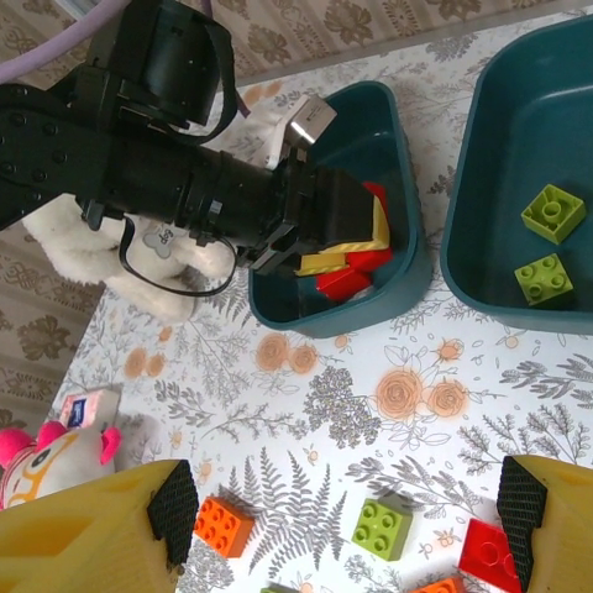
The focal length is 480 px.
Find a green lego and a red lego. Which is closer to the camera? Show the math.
Green lego: pixel (383, 525), depth ≈ 33.5 cm
Red lego: pixel (487, 552), depth ≈ 29.7 cm
Depths: 29.7 < 33.5
Answer: red lego
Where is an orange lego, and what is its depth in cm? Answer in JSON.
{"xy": [222, 525], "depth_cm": 40.7}
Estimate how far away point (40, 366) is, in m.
0.701
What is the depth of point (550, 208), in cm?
36.5
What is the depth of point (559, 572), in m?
0.071
